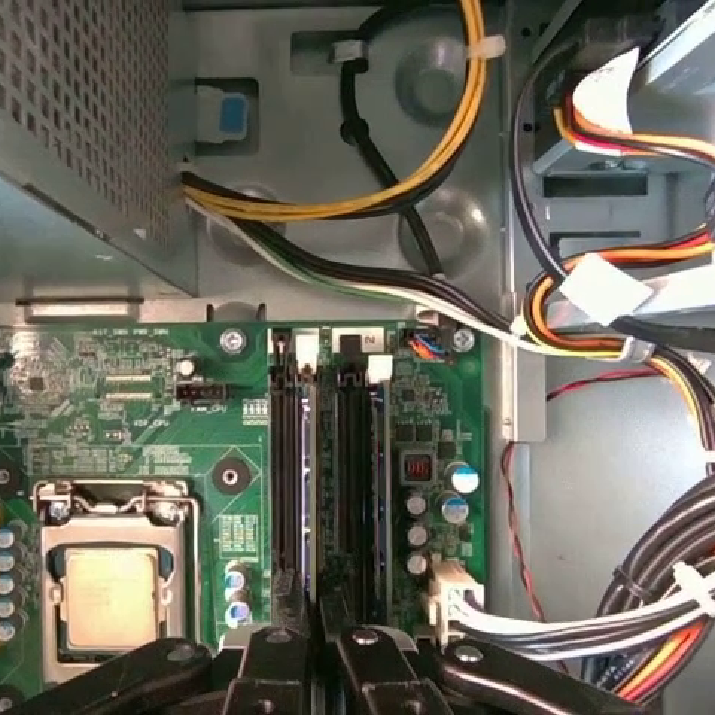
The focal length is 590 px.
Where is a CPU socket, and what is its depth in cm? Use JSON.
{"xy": [118, 562], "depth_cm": 18.4}
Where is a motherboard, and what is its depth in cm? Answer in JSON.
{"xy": [32, 502], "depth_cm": 19.1}
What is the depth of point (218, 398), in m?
0.186
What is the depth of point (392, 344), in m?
0.185
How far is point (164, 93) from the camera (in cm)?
15.5
